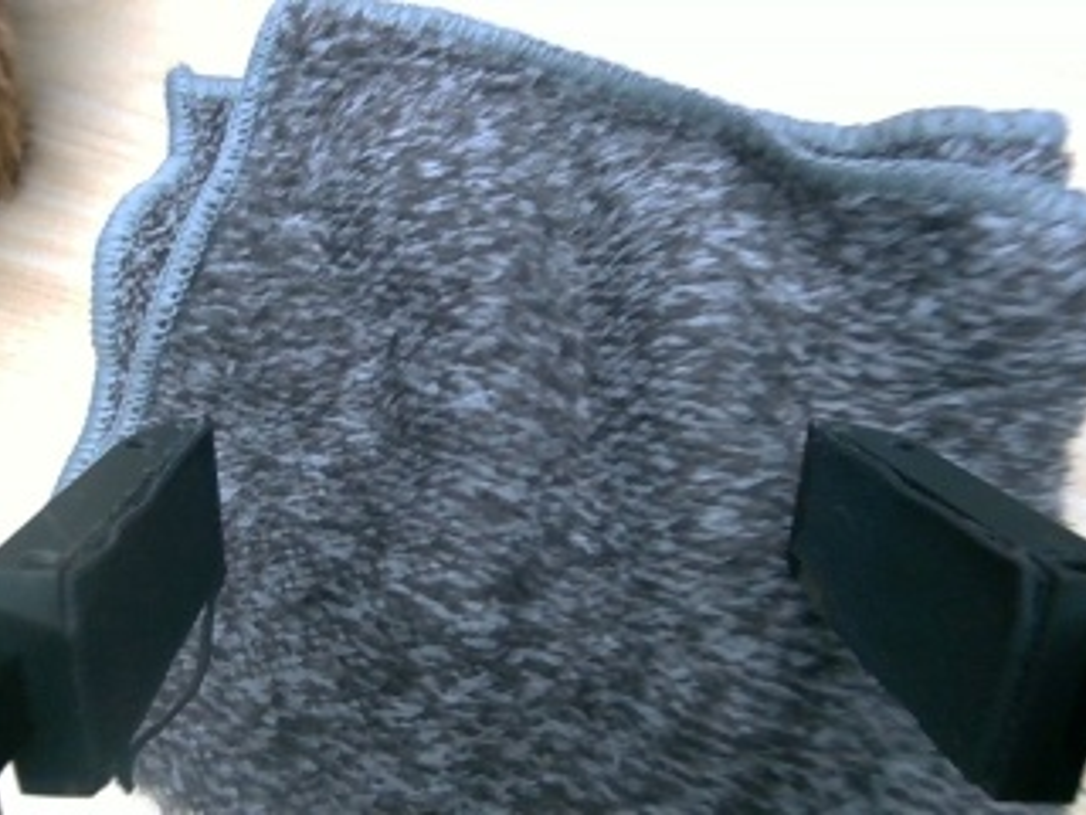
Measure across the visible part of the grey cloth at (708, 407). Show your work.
Physical size: about 14.2 cm
Endpoints: (93, 407), (1084, 407)
Size in pixels = 1084 - 93 = 991 px
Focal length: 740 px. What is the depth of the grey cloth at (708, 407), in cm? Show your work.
Depth = focal length * physical size / size in pixels = 740 * 14.2 / 991 = 10.6 cm
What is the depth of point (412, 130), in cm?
13.7
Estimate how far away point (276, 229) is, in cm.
13.6
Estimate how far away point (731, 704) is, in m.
0.092
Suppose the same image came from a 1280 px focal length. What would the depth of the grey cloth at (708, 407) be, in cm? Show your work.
Depth = focal length * physical size / size in pixels = 1280 * 14.2 / 991 = 18.3 cm
